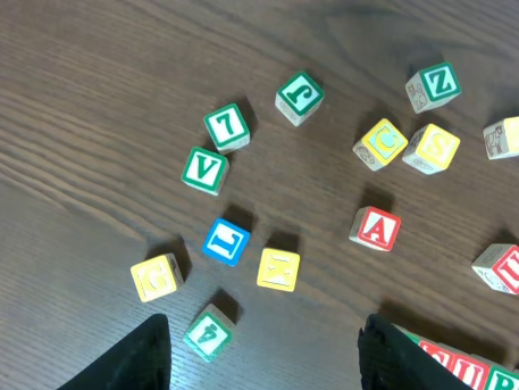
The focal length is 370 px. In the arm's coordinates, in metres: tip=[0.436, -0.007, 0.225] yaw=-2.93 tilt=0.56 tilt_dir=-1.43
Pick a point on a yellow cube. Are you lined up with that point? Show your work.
Yellow cube: pixel (278, 262)
Spot straight below the gripper: (249, 271)
Error right in the picture ≈ 0.022 m
Error up in the picture ≈ 0.009 m
Picture right, in the arm's axes = (cos(yaw), sin(yaw)) = (cos(-2.93), sin(-2.93)) = (-0.978, -0.210)
Picture up, in the arm's axes = (-sin(yaw), cos(yaw)) = (0.210, -0.978)
Move = error right * picture right + error up * picture up = 0.022 * (-0.978, -0.210) + 0.009 * (0.210, -0.978) = (-0.020, -0.013) m
New position = tip + move = (0.436, -0.007) + (-0.020, -0.013) = (0.416, -0.020) m
Length of the move = sqrt((-0.020)^2 + (-0.013)^2) = 0.024 m
Lined up (within 0.02 m)? 0.024 >= 0.02, so no
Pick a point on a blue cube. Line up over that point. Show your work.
Blue cube: pixel (228, 238)
Spot straight below the gripper: (249, 271)
Error right in the picture ≈ -0.017 m
Error up in the picture ≈ 0.028 m
Picture right, in the arm's axes = (cos(yaw), sin(yaw)) = (cos(-2.93), sin(-2.93)) = (-0.978, -0.210)
Picture up, in the arm's axes = (-sin(yaw), cos(yaw)) = (0.210, -0.978)
Move = error right * picture right + error up * picture up = -0.017 * (-0.978, -0.210) + 0.028 * (0.210, -0.978) = (0.023, -0.024) m
New position = tip + move = (0.436, -0.007) + (0.023, -0.024) = (0.459, -0.031) m
Length of the move = sqrt(0.023^2 + (-0.024)^2) = 0.033 m
Lined up to begin with (within 0.02 m)? 0.033 >= 0.02, so no
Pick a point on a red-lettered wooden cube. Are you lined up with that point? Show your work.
Red-lettered wooden cube: pixel (375, 227)
Spot straight below the gripper: (249, 271)
Error right in the picture ≈ 0.101 m
Error up in the picture ≈ 0.038 m
Picture right, in the arm's axes = (cos(yaw), sin(yaw)) = (cos(-2.93), sin(-2.93)) = (-0.978, -0.210)
Picture up, in the arm's axes = (-sin(yaw), cos(yaw)) = (0.210, -0.978)
Move = error right * picture right + error up * picture up = 0.101 * (-0.978, -0.210) + 0.038 * (0.210, -0.978) = (-0.091, -0.058) m
New position = tip + move = (0.436, -0.007) + (-0.091, -0.058) = (0.345, -0.065) m
Length of the move = sqrt((-0.091)^2 + (-0.058)^2) = 0.108 m
Lined up (within 0.02 m)? 0.108 >= 0.02, so no
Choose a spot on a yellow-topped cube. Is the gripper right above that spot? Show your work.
Yellow-topped cube: pixel (382, 143)
Spot straight below the gripper: (249, 271)
Error right in the picture ≈ 0.107 m
Error up in the picture ≈ 0.107 m
Picture right, in the arm's axes = (cos(yaw), sin(yaw)) = (cos(-2.93), sin(-2.93)) = (-0.978, -0.210)
Picture up, in the arm's axes = (-sin(yaw), cos(yaw)) = (0.210, -0.978)
Move = error right * picture right + error up * picture up = 0.107 * (-0.978, -0.210) + 0.107 * (0.210, -0.978) = (-0.082, -0.127) m
New position = tip + move = (0.436, -0.007) + (-0.082, -0.127) = (0.354, -0.134) m
Length of the move = sqrt((-0.082)^2 + (-0.127)^2) = 0.151 m
Lined up (within 0.02 m)? 0.151 >= 0.02, so no
